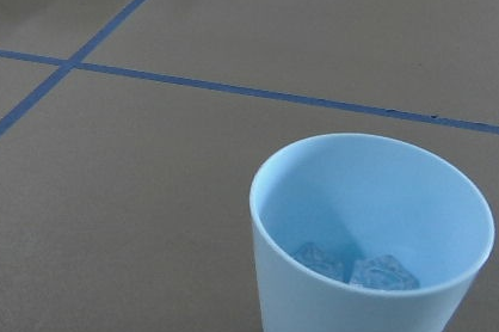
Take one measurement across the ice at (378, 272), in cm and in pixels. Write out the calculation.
Physical span ≈ 2.1 cm
Opposite edges: (353, 272), (408, 272)
Span in pixels = 408 - 353 = 55 px
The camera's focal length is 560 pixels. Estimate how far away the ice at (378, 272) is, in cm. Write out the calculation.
Distance = focal length × physical span / span in pixels = 560 × 2.1 / 55 = 21.4 cm
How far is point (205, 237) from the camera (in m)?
0.279
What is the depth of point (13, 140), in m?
0.335
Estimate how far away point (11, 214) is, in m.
0.284
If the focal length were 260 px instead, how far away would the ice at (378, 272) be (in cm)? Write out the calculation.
Distance = focal length × physical span / span in pixels = 260 × 2.1 / 55 = 9.9 cm
